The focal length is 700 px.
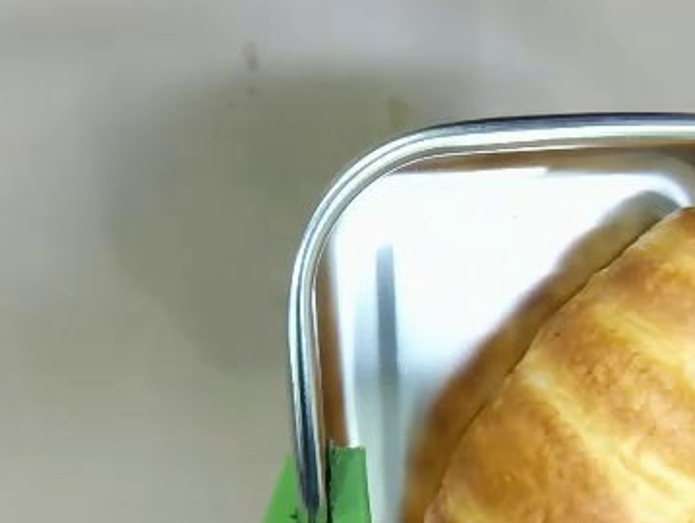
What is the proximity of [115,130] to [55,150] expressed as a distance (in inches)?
0.90

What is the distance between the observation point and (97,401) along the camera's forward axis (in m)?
0.26

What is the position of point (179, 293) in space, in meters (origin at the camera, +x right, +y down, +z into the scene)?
(-0.062, 0.012, 0.254)

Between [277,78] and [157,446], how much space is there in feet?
0.49

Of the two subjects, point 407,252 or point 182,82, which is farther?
point 182,82

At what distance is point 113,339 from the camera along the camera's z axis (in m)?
0.25

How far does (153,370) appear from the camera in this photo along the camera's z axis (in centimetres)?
25.8

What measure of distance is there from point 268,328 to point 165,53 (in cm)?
10.9

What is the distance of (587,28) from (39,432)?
277mm

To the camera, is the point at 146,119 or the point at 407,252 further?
the point at 146,119

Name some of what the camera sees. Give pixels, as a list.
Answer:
- steel container [320,272]

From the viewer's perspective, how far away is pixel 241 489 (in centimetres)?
27.7

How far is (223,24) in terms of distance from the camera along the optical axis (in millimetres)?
238

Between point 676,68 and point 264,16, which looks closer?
point 264,16

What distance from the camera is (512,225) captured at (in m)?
0.17

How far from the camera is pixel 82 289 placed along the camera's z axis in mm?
245

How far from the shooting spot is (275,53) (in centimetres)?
24.5

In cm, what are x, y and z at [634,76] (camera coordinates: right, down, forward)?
(12.5, -8.1, 28.2)
